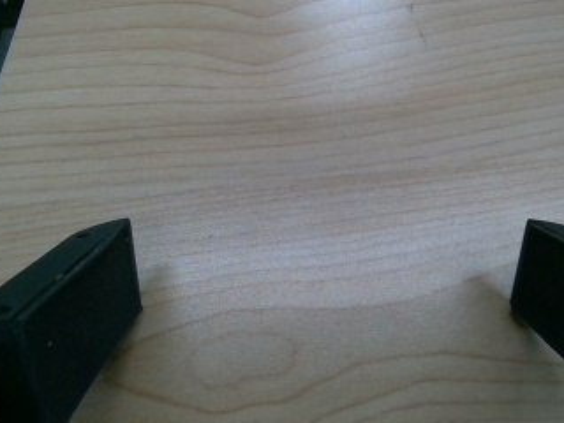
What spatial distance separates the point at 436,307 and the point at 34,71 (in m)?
0.151

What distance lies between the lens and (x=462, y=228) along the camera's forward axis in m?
0.105

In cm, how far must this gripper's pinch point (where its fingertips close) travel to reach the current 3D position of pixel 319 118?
3.8

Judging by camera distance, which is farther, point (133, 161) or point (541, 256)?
point (133, 161)

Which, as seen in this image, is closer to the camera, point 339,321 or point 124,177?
point 339,321

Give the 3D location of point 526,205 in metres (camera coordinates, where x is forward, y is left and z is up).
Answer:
(0.107, -0.070, 0.002)

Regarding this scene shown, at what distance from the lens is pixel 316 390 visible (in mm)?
88

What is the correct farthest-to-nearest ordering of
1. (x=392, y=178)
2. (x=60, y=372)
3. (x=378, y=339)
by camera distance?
1. (x=392, y=178)
2. (x=378, y=339)
3. (x=60, y=372)

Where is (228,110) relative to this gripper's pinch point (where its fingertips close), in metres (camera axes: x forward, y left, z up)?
(0.012, 0.030, 0.041)

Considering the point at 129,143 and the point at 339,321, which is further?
the point at 129,143

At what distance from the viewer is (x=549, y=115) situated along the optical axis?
0.397ft

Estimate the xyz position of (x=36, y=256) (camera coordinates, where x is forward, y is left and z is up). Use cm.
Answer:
(10.4, 6.6, -1.2)

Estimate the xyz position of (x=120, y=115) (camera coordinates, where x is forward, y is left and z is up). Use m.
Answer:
(0.125, 0.052, 0.031)

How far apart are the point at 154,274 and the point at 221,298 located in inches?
0.76

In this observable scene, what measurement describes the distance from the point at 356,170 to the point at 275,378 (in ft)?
0.203

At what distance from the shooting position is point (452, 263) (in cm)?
10.0

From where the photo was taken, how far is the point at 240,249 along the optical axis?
0.104 m

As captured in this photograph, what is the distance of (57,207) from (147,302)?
0.134ft

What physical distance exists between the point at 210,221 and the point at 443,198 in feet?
0.219

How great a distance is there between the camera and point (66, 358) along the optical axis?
0.062 meters

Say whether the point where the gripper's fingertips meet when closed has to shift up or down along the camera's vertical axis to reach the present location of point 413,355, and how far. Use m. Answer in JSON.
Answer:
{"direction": "down", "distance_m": 0.027}

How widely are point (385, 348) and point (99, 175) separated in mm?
94

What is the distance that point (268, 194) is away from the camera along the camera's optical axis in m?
0.111

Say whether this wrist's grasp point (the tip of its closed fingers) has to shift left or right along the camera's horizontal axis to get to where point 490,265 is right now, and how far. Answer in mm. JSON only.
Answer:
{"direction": "right", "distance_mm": 43}

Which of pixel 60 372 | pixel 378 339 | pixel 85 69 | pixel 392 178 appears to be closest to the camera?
pixel 60 372

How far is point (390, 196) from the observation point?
0.110m

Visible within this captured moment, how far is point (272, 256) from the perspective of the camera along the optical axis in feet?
0.336
